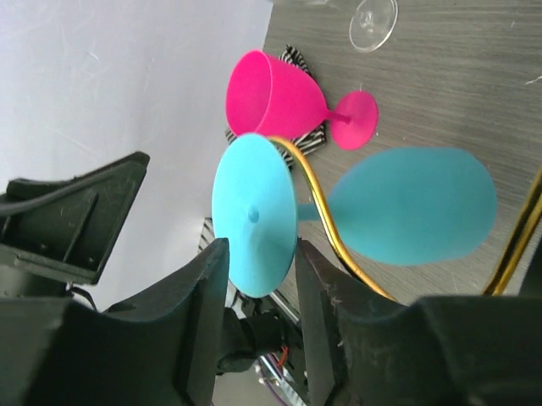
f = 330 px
Depth estimate for the surface at [91, 309], please. Report lengths in centimetres. Approximately 4.0 cm
What's the range from the camera to the surface at [249, 268] (centimetres)? Approximately 15.7 cm
From where the camera is, is the surface at [196, 314] the more distant one compared to the surface at [329, 100]? Nope
Depth reading at the surface at [373, 246] (centimetres)? Approximately 19.3 cm
What's the depth of the surface at [201, 381] in this frame (centimetres)? Approximately 8.8 cm
Range to the surface at [176, 265] (centimetres)? Approximately 78.1 cm
